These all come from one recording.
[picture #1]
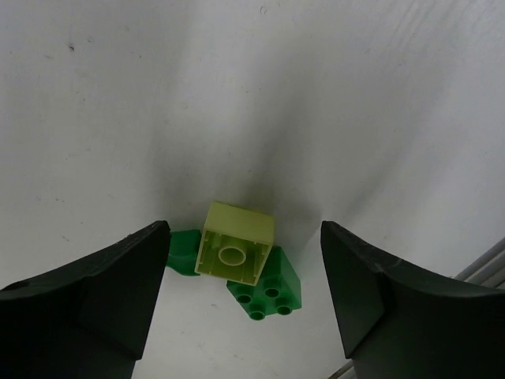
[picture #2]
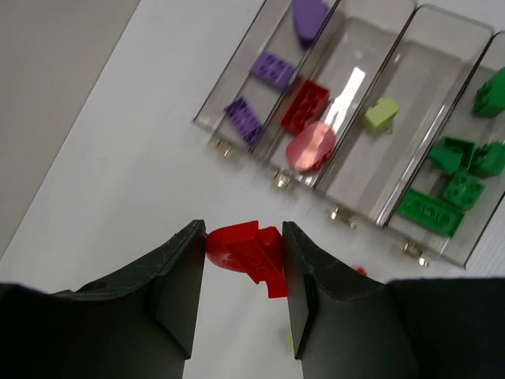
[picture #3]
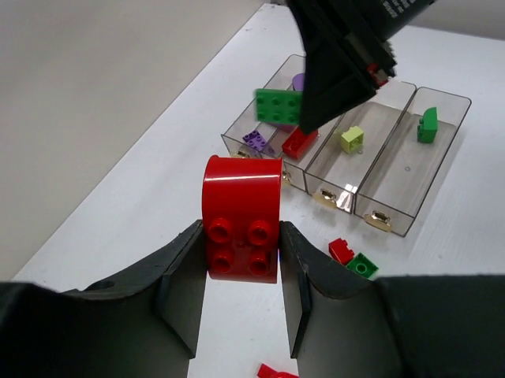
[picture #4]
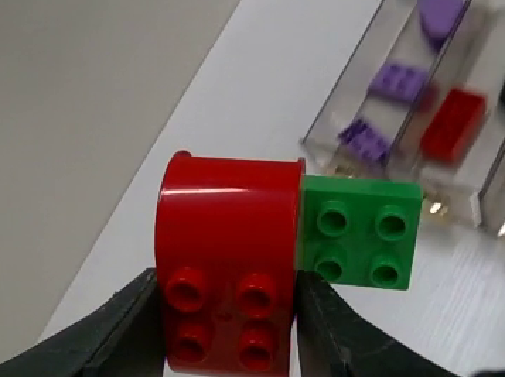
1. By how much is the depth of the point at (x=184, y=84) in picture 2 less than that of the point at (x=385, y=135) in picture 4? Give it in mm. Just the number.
97
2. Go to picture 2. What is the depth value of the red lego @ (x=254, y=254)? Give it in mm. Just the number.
140
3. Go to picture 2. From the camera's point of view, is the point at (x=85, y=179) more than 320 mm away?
Yes
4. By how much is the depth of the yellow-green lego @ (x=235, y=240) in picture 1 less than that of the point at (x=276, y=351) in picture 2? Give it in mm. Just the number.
229
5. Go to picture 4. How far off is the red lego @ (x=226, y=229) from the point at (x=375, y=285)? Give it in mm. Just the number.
58
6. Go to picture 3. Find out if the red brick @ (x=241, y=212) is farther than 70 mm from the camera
Yes
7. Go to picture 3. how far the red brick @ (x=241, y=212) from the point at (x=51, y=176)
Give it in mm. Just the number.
523
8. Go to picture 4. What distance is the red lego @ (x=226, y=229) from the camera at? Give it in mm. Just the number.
121
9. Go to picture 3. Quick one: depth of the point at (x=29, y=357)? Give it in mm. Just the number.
37
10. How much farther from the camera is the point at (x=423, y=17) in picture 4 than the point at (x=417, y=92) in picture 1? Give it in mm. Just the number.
422
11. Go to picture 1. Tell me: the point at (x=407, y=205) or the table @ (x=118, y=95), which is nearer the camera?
table @ (x=118, y=95)
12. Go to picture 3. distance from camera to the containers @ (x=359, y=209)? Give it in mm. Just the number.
440
